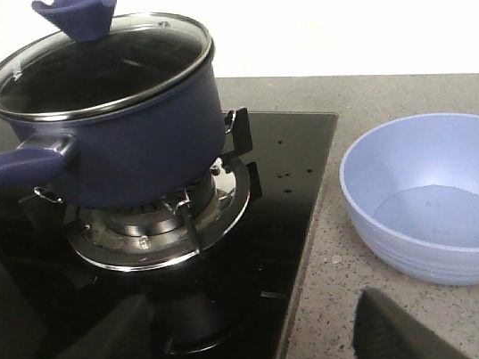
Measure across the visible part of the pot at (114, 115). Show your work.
Physical size ≈ 12.7 cm
Edge pixels: (95, 39), (95, 208)
Size in pixels = 208 - 39 = 169 px
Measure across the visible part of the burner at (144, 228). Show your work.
Physical size ≈ 16.2 cm
Edge pixels: (75, 250), (249, 195)
Size in pixels = sqrt((249 - 75)^2 + (250 - 195)^2) = 182 px
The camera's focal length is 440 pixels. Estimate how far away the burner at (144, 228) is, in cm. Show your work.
Distance from the camera = focal length * physical size / size in pixels = 440 * 16.2 / 182 = 39.2 cm
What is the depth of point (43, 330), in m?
0.33
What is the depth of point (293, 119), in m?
0.51
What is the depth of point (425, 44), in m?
0.54
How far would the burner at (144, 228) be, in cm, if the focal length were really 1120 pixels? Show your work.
Distance from the camera = focal length * physical size / size in pixels = 1120 * 16.2 / 182 = 99.7 cm
